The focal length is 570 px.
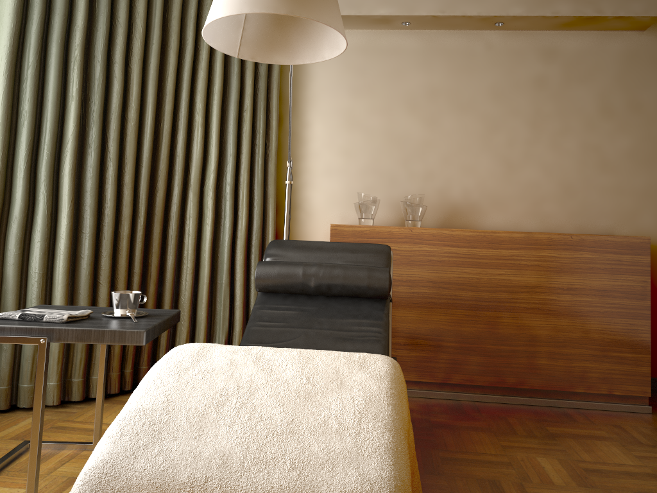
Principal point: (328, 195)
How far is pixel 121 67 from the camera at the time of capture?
2.81m

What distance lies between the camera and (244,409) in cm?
119

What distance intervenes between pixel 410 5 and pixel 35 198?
230 centimetres

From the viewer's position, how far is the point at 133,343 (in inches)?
64.2

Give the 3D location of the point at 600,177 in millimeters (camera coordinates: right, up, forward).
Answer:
(1640, 108, 3421)

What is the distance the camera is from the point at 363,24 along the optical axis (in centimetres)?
356

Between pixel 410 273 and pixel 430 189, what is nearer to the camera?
pixel 410 273

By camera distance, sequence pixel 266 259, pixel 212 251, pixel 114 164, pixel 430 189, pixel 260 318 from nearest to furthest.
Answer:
pixel 260 318 < pixel 266 259 < pixel 114 164 < pixel 212 251 < pixel 430 189

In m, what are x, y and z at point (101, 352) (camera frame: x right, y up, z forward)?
(-0.84, -0.58, 2.11)

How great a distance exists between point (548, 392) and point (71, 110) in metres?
2.76

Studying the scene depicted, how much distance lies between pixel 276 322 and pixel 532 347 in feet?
4.86

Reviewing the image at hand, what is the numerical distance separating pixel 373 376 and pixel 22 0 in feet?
7.63

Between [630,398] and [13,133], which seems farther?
[630,398]

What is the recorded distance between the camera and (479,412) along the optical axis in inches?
109

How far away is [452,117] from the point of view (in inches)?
139

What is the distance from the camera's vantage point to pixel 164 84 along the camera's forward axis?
3016 mm

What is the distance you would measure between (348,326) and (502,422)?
0.98 m

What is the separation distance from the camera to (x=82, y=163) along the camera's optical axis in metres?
2.71

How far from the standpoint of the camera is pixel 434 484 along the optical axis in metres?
1.90

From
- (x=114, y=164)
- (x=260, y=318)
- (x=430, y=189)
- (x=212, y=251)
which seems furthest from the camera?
(x=430, y=189)

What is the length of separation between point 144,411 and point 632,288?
2627 millimetres

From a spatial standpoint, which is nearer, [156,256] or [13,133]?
[13,133]

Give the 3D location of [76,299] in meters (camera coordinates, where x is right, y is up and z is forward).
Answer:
(-1.18, -0.48, 2.64)
